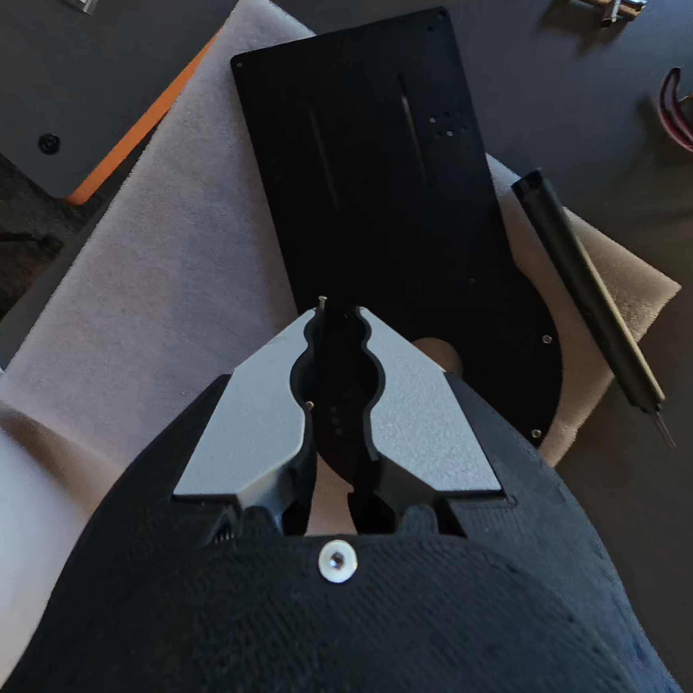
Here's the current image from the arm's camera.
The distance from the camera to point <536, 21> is 18.9 cm.
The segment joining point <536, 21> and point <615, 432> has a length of 25.8 cm.
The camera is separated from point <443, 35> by 18.2 cm.
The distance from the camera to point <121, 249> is 18.3 cm.
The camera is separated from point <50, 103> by 49.8 cm.
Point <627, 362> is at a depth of 18.8 cm.
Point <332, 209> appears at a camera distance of 18.2 cm.
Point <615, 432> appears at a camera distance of 20.9 cm.
